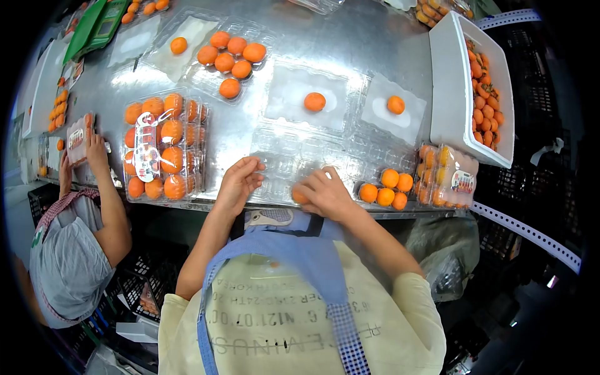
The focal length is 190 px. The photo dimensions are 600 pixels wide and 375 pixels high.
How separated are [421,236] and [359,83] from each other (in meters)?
0.601

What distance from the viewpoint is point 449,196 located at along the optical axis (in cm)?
38.7

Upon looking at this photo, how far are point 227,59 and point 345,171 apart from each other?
1.328ft

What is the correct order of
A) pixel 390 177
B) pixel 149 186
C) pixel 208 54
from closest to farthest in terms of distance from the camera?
pixel 149 186 < pixel 208 54 < pixel 390 177

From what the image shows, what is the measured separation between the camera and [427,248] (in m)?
0.579

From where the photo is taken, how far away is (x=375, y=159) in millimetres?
487

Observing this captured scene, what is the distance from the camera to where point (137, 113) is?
0.267 m

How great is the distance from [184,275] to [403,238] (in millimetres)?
744

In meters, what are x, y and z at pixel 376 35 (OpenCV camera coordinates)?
(0.240, -0.453, 0.411)

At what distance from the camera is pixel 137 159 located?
276mm

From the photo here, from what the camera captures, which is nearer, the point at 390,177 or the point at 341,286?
the point at 341,286

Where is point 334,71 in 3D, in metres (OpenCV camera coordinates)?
(0.097, -0.294, 0.424)

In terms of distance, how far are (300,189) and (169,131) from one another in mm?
293

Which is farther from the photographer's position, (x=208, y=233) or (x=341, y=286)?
(x=208, y=233)

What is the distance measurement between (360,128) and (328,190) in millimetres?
201

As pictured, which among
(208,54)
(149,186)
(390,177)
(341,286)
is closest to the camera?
(341,286)

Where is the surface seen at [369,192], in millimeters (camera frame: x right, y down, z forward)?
(186, 18, 468)

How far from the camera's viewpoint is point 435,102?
45.2cm

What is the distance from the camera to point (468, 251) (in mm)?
517

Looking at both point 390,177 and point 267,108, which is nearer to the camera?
point 267,108

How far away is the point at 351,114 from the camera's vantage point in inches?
17.72

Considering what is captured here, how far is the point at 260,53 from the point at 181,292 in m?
0.544

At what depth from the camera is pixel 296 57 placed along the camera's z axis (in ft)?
1.334
